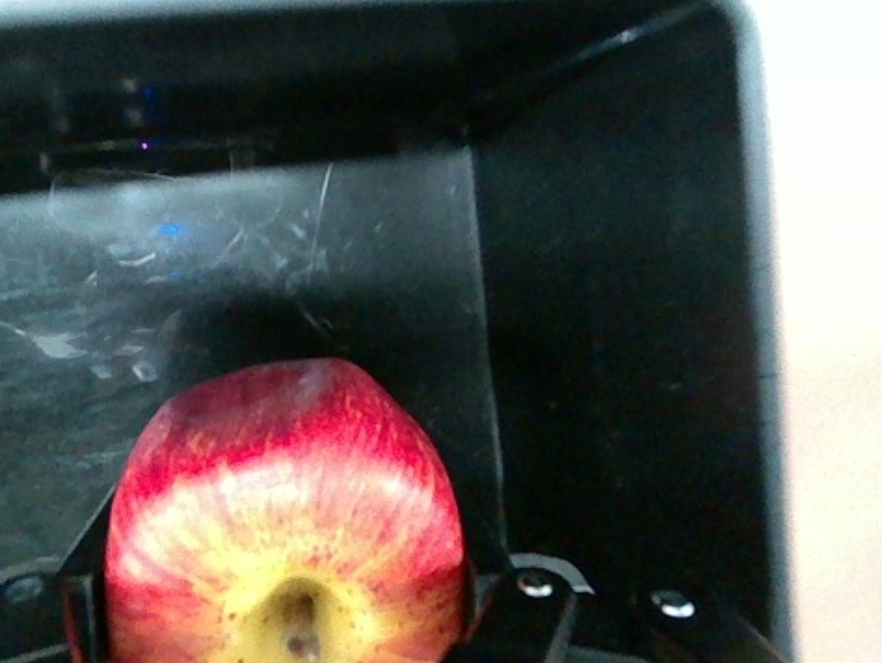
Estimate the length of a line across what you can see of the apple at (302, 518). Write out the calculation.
True span ≈ 6.1 cm
Opposite edges: (110, 518), (460, 518)
Span in pixels = 460 - 110 = 350 px
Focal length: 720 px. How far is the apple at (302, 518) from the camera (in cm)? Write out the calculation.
Depth = focal length × true span / span in pixels = 720 × 6.1 / 350 = 12.5 cm
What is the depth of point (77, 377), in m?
0.19
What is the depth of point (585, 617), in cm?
10.8
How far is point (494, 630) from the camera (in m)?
0.10
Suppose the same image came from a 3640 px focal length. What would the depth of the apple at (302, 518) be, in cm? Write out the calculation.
Depth = focal length × true span / span in pixels = 3640 × 6.1 / 350 = 63.4 cm
